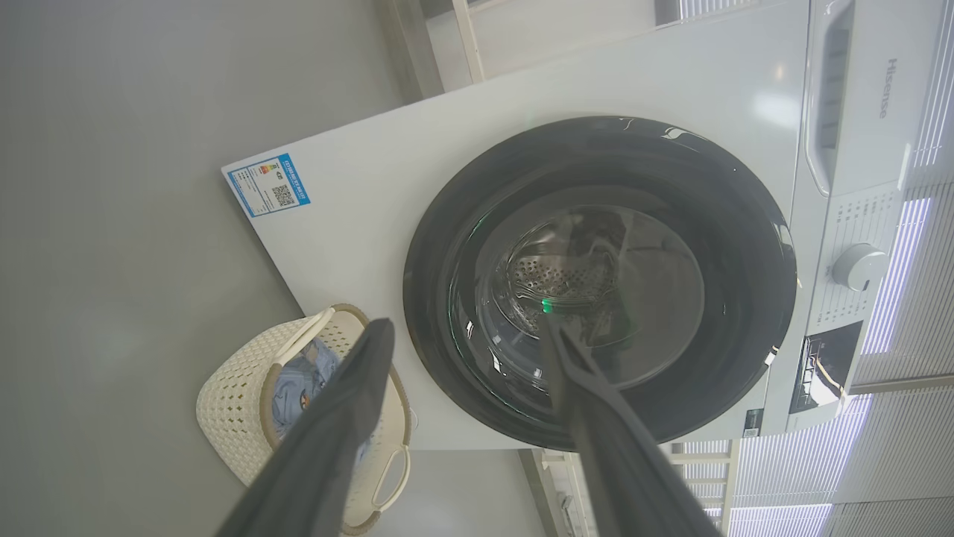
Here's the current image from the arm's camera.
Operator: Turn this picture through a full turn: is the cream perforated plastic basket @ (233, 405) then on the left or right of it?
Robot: left
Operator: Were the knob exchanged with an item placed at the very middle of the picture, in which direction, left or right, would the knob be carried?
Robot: left
